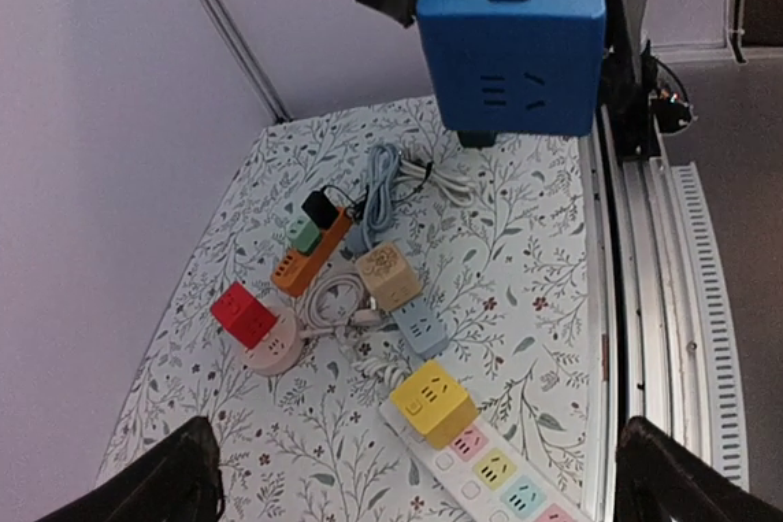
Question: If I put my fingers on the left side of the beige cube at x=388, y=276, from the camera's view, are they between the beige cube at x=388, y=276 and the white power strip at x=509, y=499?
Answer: no

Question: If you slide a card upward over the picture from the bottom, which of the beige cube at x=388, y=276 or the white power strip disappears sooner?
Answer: the white power strip

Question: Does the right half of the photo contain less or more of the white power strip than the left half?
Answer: more

